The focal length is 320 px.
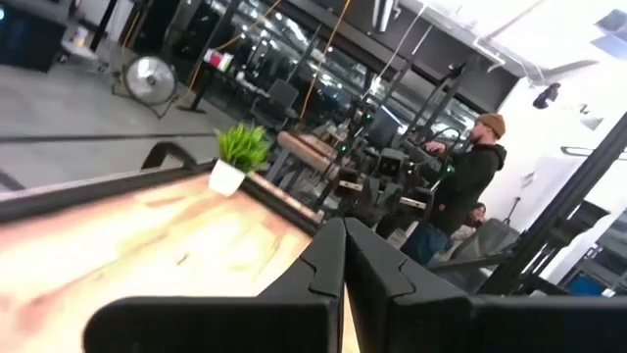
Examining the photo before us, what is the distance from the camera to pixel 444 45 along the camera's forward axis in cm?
418.6

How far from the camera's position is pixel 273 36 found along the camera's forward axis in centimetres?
445.4

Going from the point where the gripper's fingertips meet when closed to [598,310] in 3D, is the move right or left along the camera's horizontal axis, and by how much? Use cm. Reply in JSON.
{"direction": "right", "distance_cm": 2.1}

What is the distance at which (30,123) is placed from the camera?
2.05m

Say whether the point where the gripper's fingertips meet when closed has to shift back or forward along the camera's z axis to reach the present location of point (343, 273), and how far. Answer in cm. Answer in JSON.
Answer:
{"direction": "back", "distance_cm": 3.7}

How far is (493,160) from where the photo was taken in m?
1.87

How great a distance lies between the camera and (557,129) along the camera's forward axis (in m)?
3.55

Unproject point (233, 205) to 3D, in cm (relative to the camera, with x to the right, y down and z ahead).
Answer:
(-18.7, 5.9, 72.8)

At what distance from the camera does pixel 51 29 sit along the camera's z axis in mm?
2778

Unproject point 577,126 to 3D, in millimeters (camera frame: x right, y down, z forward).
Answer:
(2857, -574, 3423)

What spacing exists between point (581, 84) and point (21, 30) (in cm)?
544.5

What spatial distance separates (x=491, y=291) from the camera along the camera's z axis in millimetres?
746

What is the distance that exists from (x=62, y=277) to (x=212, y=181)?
405mm

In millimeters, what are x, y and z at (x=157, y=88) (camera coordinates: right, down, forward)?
(-1799, -1033, 3589)

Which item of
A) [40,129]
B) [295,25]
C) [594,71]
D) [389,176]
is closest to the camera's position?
[389,176]

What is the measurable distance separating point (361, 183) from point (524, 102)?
4190 millimetres

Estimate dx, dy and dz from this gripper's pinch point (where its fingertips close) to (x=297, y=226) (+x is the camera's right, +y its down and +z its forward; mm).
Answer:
(-55, 98, 678)

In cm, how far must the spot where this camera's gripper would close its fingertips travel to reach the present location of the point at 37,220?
42.8

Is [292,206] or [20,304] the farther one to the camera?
[292,206]

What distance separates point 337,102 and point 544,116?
251.3 cm

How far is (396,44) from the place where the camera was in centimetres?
426.8

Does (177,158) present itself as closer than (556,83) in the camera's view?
Yes

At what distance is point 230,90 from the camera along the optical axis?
15.290 feet

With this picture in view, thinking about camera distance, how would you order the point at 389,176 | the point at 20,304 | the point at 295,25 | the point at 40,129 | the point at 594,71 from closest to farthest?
1. the point at 20,304
2. the point at 389,176
3. the point at 40,129
4. the point at 594,71
5. the point at 295,25

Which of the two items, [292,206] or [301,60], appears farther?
[301,60]

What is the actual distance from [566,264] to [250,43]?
15.250ft

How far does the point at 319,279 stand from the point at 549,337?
3.8cm
